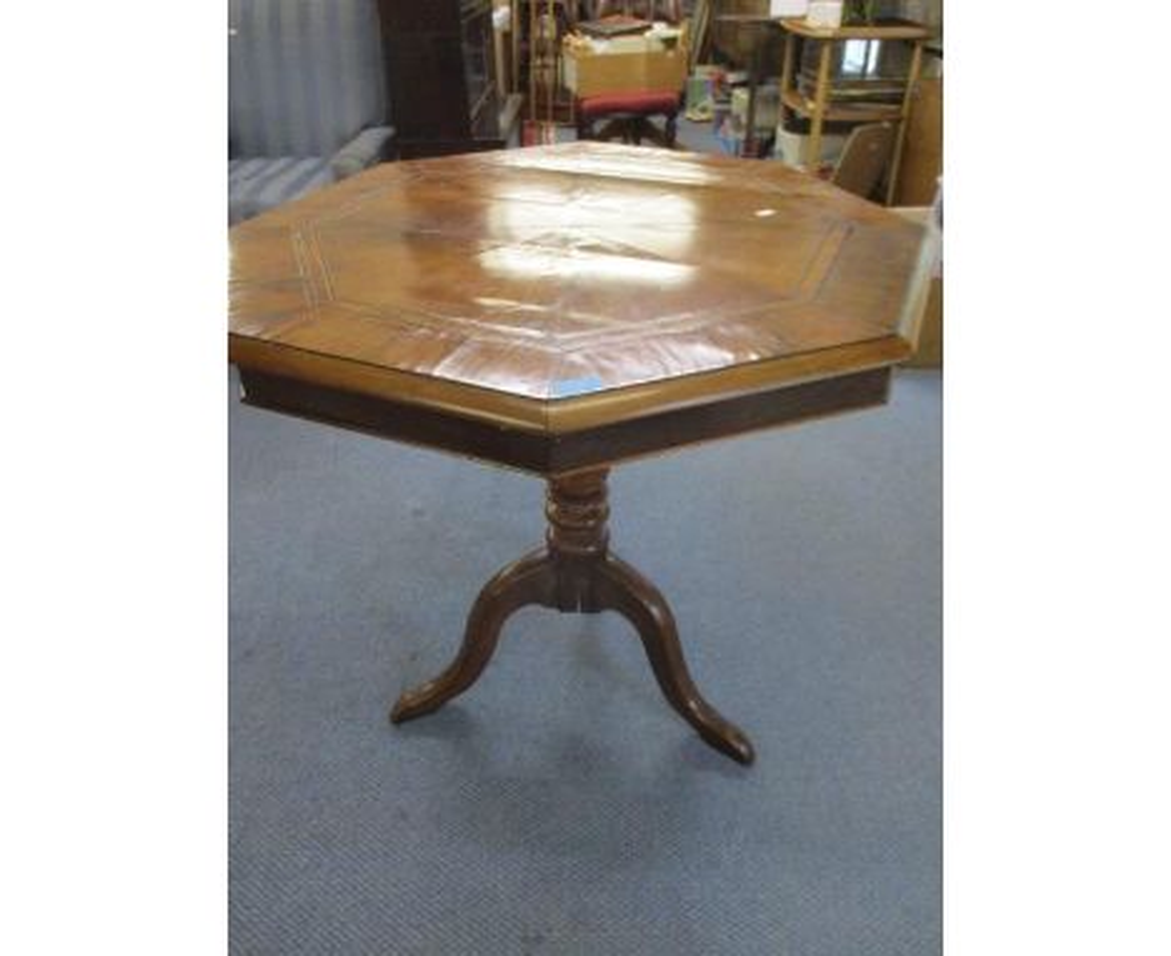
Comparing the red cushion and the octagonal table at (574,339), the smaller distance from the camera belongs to the octagonal table.
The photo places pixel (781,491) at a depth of 2.29 meters.
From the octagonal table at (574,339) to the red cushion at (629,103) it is 3.07 meters.
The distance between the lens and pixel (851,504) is 2.24 meters.
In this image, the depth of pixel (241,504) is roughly 2.24 meters.
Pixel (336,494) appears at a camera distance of 2.29 meters.
